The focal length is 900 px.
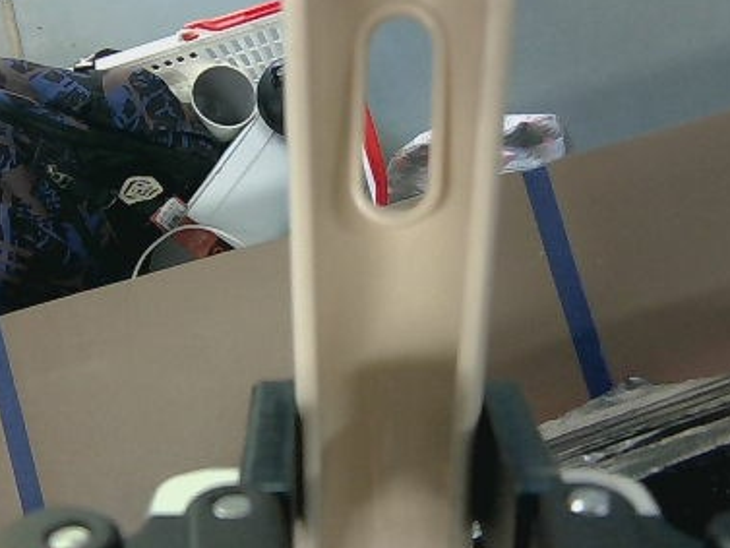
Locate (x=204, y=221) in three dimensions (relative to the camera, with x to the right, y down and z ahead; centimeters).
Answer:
(-20.5, -6.7, 113.0)

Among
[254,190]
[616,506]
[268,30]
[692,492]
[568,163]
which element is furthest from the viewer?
[254,190]

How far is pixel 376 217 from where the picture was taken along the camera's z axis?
144 millimetres

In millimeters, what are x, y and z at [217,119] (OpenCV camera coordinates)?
(-186, -195, 1115)

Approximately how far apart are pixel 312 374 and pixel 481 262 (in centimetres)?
3.3

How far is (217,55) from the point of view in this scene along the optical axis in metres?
1.036

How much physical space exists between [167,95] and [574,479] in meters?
0.994

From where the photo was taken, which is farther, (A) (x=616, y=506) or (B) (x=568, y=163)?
(B) (x=568, y=163)

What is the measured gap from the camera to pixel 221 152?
111.9cm

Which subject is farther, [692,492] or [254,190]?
[254,190]

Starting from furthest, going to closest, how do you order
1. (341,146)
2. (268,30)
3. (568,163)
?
(268,30) > (568,163) > (341,146)

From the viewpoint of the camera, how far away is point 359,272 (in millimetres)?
146

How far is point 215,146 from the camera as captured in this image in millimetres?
1115

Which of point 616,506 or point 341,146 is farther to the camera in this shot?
point 341,146

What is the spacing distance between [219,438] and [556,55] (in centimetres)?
96.9

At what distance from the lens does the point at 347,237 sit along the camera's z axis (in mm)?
144

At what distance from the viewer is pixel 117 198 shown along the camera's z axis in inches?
42.79

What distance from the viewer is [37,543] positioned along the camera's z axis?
0.099 metres

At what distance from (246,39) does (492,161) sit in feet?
3.082

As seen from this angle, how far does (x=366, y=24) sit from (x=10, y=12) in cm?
137.9

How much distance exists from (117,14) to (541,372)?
1.148m

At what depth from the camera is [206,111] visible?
1104 mm

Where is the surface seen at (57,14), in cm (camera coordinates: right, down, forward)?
(-47.1, -39.8, 133.5)
